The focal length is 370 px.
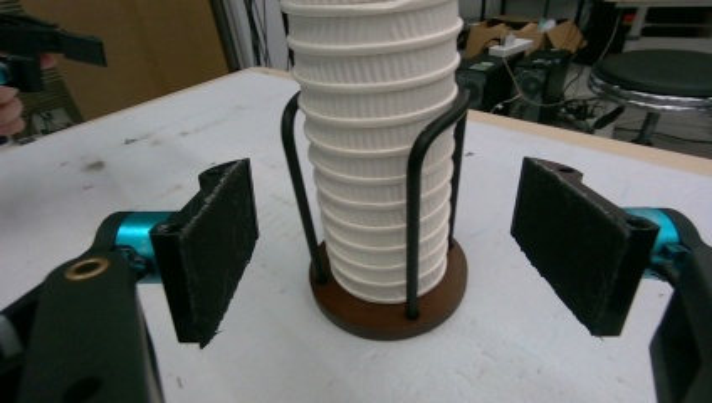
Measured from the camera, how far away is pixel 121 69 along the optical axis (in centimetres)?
170.8

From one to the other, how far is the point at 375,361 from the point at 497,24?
2810 millimetres

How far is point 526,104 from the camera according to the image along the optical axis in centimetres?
160.6

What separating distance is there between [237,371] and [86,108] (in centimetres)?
196.6

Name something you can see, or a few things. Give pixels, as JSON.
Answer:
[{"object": "black wire holder", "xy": [413, 212]}]

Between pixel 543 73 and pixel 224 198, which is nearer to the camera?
pixel 224 198

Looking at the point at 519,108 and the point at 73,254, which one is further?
the point at 519,108

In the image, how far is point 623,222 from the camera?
0.225 feet

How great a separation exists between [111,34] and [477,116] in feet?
5.990

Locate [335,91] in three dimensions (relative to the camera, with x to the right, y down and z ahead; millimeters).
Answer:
(-9, -45, 150)

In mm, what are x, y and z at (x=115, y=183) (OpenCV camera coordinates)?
(-267, -19, 403)

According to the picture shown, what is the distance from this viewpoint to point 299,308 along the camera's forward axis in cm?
24.0

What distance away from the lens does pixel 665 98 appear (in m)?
0.783

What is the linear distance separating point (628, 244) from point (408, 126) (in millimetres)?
103

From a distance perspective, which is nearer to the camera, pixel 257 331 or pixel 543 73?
pixel 257 331

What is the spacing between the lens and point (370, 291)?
217 millimetres

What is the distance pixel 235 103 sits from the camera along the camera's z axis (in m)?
0.588

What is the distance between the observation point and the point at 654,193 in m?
0.301
